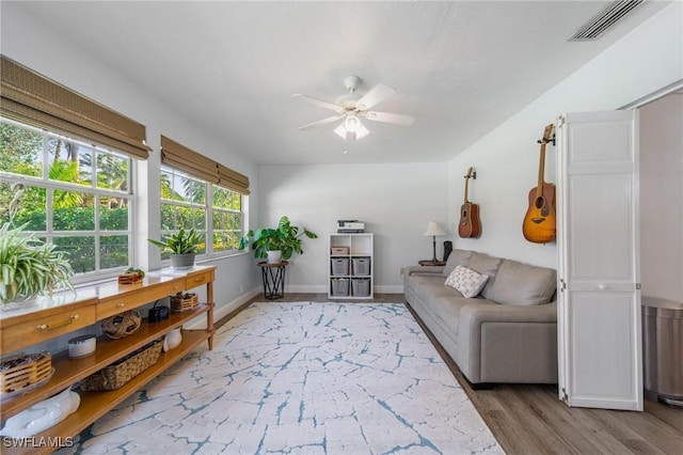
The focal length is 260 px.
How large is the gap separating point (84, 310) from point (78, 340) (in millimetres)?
406

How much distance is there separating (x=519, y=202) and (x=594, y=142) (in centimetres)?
112

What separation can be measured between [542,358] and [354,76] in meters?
2.58

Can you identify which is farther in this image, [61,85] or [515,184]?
[515,184]

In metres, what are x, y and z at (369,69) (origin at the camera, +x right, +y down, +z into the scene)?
(0.22, -1.21, 2.02)

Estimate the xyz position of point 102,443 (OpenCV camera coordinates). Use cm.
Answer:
(-135, 122, 149)

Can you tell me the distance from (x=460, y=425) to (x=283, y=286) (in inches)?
145

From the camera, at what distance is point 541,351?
6.38 ft

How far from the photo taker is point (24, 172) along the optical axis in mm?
1665

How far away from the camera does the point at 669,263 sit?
2.00 meters

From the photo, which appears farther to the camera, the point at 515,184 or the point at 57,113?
the point at 515,184

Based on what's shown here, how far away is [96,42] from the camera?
1763mm

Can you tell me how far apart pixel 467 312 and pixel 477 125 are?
2292mm

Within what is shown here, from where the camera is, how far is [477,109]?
8.98 feet

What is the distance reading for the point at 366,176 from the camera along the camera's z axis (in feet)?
16.4

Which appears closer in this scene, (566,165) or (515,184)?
(566,165)

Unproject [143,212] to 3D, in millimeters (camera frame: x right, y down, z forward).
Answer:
(-1848, -144, 2449)

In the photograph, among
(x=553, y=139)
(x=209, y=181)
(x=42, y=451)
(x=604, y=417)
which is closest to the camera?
(x=42, y=451)

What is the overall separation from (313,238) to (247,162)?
1786 mm

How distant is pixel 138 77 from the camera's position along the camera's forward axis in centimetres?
216

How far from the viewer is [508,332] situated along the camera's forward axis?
195 cm

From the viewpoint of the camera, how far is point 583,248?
5.88ft

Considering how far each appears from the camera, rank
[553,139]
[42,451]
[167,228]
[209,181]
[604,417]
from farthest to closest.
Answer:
[209,181]
[167,228]
[553,139]
[604,417]
[42,451]
